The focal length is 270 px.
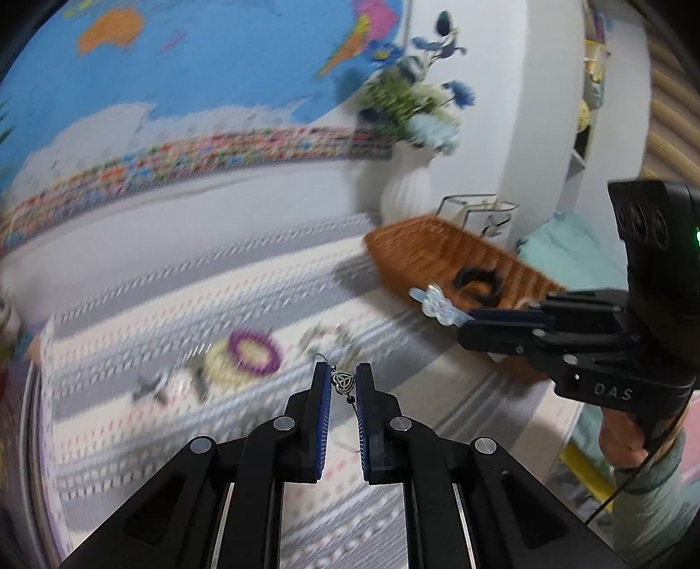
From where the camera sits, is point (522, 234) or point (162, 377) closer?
point (162, 377)

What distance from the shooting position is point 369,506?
149 mm

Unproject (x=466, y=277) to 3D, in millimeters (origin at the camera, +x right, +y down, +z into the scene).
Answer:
(152, -10, 333)

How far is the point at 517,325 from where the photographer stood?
4.97 inches

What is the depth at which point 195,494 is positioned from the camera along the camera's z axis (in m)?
0.043

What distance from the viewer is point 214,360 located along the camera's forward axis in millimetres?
223

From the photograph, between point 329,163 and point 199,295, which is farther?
point 329,163

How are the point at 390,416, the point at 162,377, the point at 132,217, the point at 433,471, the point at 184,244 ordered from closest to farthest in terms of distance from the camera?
1. the point at 433,471
2. the point at 390,416
3. the point at 162,377
4. the point at 132,217
5. the point at 184,244

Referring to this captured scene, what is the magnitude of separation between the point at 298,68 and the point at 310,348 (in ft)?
1.278

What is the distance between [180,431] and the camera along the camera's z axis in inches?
6.82

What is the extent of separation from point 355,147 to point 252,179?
0.195 meters

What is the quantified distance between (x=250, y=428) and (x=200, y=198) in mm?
313

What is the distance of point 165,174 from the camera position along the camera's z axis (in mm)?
284

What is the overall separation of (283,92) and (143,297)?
1.131 feet

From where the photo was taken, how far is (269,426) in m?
0.075

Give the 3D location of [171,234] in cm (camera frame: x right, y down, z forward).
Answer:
(-26.0, -7.6, 33.3)

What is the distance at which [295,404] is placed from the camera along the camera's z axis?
0.291 feet

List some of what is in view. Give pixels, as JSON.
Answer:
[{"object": "knot-pendant necklace", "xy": [344, 382]}]
